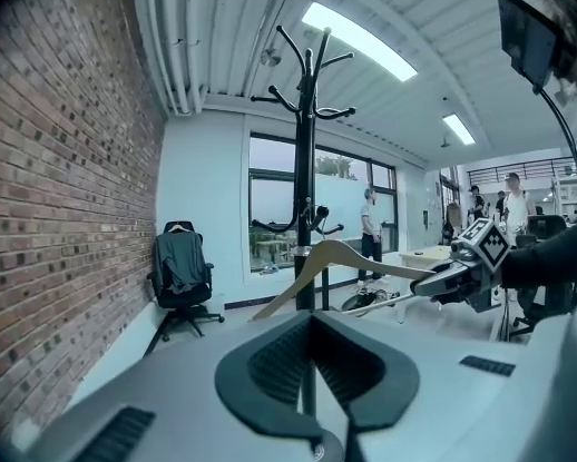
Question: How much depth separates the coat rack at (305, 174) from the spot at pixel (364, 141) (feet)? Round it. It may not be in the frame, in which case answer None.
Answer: 8 feet

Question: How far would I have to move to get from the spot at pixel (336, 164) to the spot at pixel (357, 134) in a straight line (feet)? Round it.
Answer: 2 feet

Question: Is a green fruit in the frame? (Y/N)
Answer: N

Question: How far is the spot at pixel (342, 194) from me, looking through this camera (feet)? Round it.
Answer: 10 feet

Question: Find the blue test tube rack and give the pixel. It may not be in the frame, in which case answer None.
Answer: None

